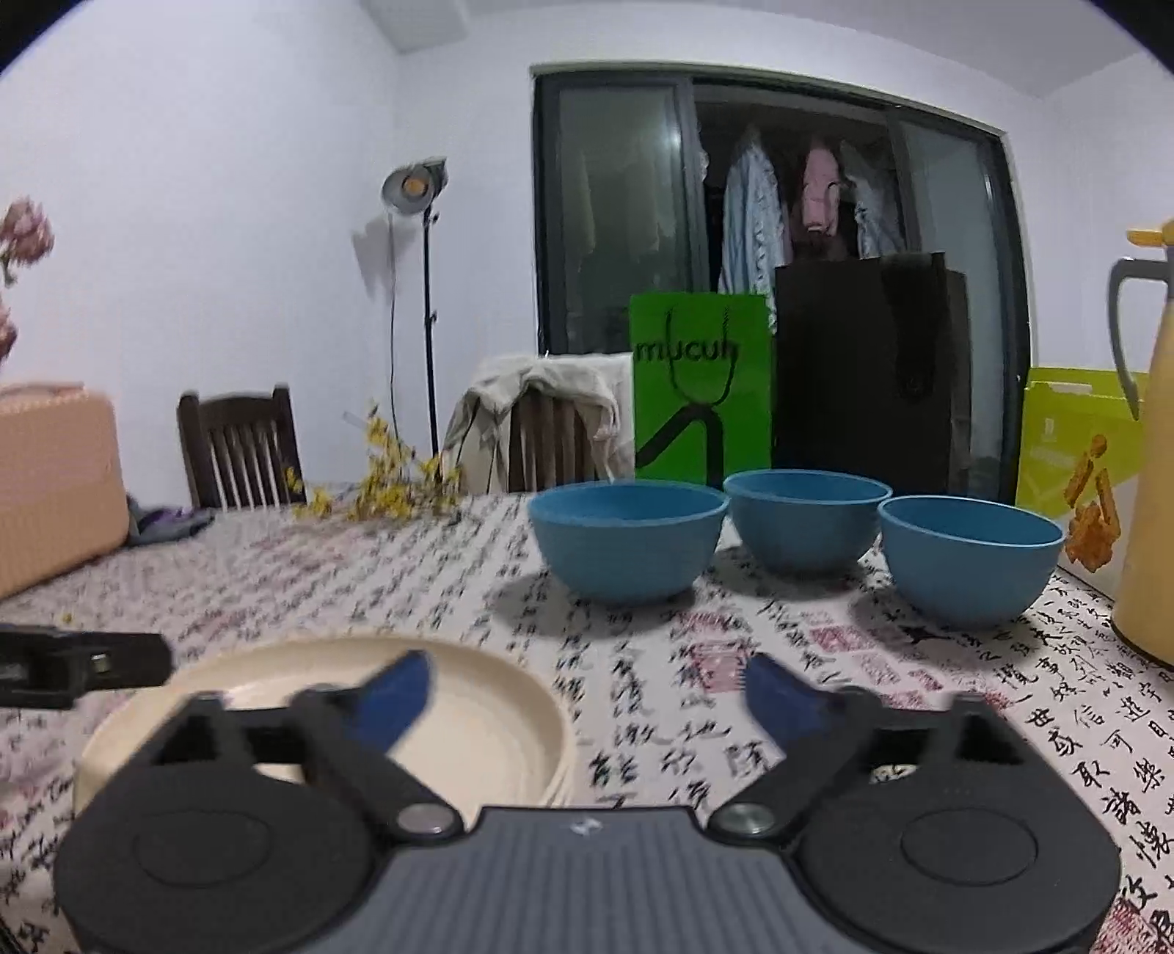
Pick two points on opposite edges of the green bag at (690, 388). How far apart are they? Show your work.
Physical size ≈ 17.2 cm
Edges: (634, 390), (772, 386)
Size in pixels = √((772 - 634)² + (390 - 386)²) = 138 px
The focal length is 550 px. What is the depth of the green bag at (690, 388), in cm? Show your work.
Distance from the camera = focal length · physical size / size in pixels = 550 · 17.2 / 138 = 68.6 cm
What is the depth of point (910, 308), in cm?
52.5
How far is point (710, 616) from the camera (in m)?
0.372
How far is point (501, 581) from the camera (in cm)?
46.0
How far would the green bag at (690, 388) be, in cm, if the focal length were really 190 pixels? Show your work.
Distance from the camera = focal length · physical size / size in pixels = 190 · 17.2 / 138 = 23.7 cm
